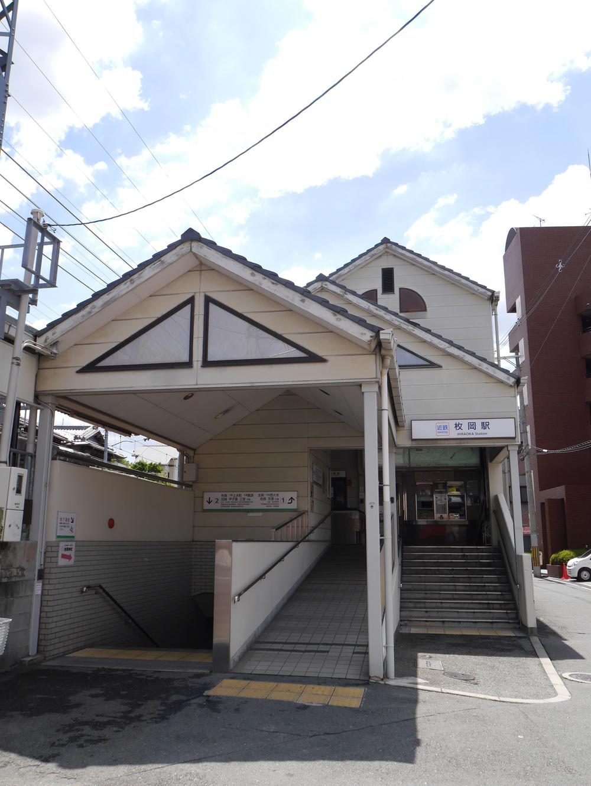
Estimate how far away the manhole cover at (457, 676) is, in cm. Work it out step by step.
Edges: (444, 674), (475, 679)
Real size ≈ 37.2 cm
Size in pixels = √((475 − 444)² + (679 − 674)²) = 31 px
Focal length ≈ 640 px
Depth = focal length × real size ÷ size in pixels = 640 × 37.2 ÷ 31 = 768.0 cm
